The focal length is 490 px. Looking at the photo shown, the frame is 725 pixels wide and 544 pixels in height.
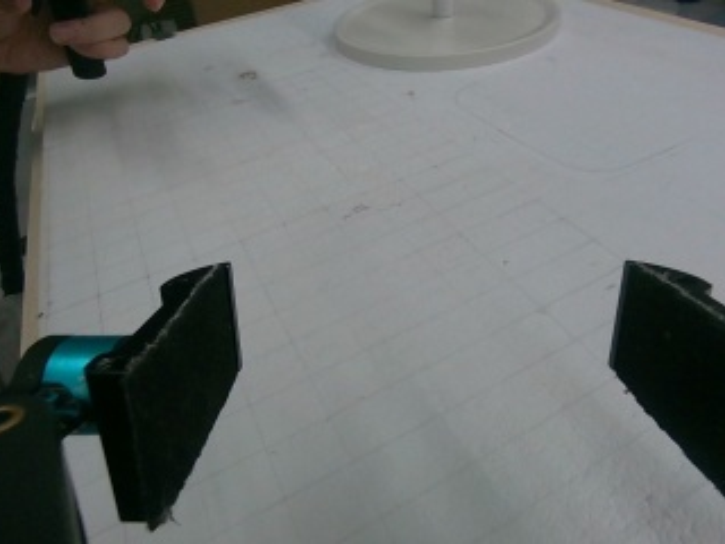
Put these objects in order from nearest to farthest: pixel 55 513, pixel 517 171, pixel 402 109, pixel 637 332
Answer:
pixel 55 513 < pixel 637 332 < pixel 517 171 < pixel 402 109

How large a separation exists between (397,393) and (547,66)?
0.303 meters

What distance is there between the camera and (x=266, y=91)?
397mm

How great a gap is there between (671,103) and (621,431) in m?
0.244

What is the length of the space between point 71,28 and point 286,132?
160mm

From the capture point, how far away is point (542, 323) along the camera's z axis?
0.186m

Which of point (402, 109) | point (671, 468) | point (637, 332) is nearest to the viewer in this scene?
point (637, 332)

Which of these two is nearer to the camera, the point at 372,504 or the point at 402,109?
the point at 372,504

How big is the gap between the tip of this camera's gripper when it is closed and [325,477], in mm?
73

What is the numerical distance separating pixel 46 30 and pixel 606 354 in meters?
0.406

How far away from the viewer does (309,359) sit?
19.0 centimetres

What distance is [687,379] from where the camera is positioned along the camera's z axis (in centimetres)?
7.7

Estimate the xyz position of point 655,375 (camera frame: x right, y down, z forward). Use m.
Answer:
(0.052, 0.018, 0.086)

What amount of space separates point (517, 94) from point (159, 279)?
0.260 m

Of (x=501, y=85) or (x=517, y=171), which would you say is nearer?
(x=517, y=171)

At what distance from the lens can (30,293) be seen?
0.808ft

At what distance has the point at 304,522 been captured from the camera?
14.4cm

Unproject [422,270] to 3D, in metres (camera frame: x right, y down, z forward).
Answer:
(0.027, -0.001, 0.217)

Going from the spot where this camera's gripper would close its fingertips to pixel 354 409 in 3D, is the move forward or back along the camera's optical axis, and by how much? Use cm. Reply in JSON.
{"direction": "forward", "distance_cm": 5.8}

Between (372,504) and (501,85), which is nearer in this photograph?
(372,504)

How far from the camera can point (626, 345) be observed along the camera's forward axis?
95 mm

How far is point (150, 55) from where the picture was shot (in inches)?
19.87

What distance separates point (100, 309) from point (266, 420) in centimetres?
10.9

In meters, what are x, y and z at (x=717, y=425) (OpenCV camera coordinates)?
(0.052, 0.023, 0.071)

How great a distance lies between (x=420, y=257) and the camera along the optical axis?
0.224 meters

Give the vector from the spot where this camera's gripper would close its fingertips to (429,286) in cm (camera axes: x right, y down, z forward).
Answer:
(1.7, -0.2, 9.7)

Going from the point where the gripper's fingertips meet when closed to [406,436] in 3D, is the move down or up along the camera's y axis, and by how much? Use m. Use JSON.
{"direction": "down", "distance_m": 0.045}
